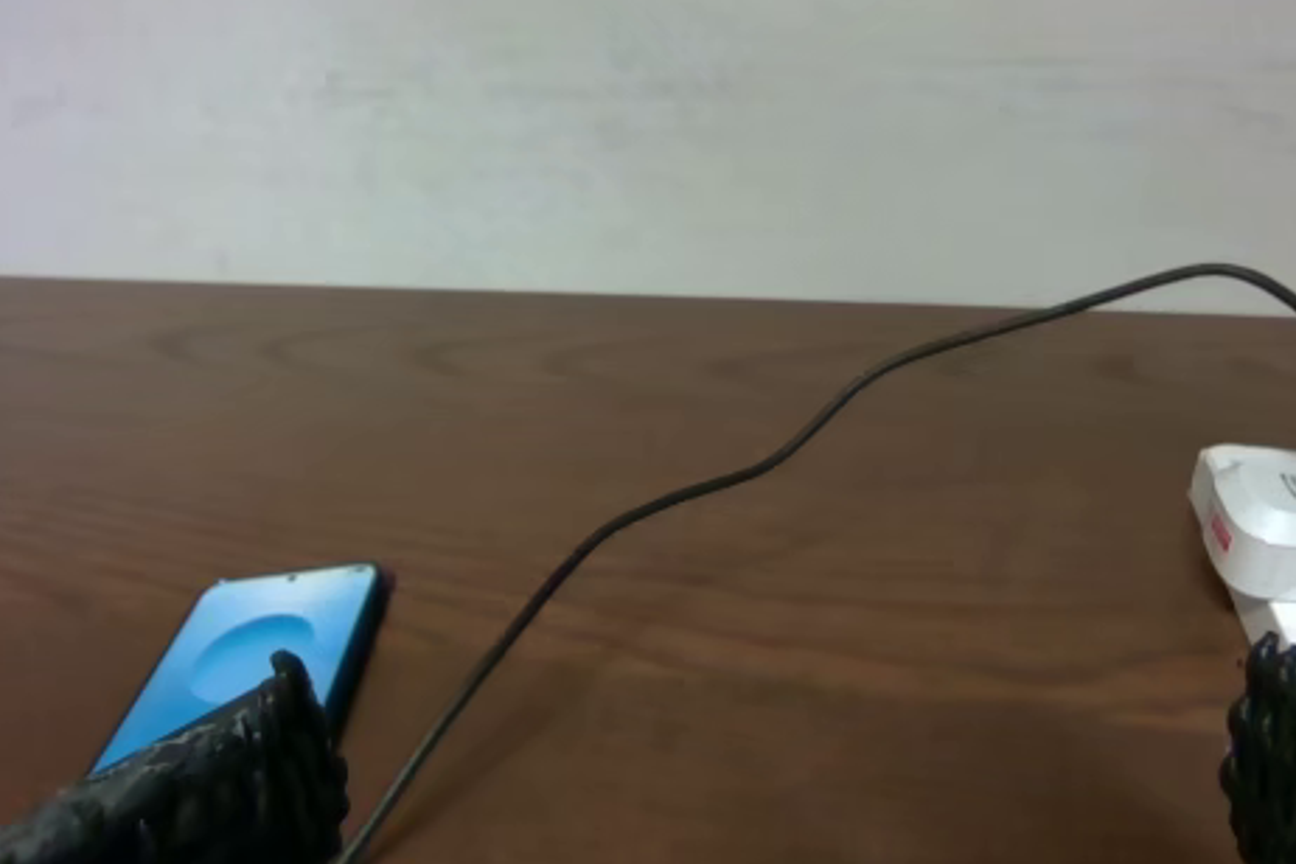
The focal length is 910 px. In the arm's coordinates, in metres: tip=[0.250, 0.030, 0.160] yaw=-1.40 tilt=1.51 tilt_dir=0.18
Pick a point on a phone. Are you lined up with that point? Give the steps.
Phone: pixel (304, 612)
Spot straight below the gripper: below the image
Gap right in the image ≈ -0.193 m
Gap up in the image ≈ 0.213 m
Image right, in the arm's axes = (cos(yaw), sin(yaw)) = (cos(-1.40), sin(-1.40)) = (0.170, -0.985)
Image up, in the arm's axes = (-sin(yaw), cos(yaw)) = (0.985, 0.170)
Move = gap right × image right + gap up × image up = -0.193 × (0.170, -0.985) + 0.213 × (0.985, 0.170) = (0.177, 0.226) m
New position = tip + move = (0.250, 0.030) + (0.177, 0.226) = (0.427, 0.256) m
Distance to move = √(0.177² + 0.226²) = 0.287 m
Lined up (within 0.02 m)? 0.287 ≥ 0.02, so no
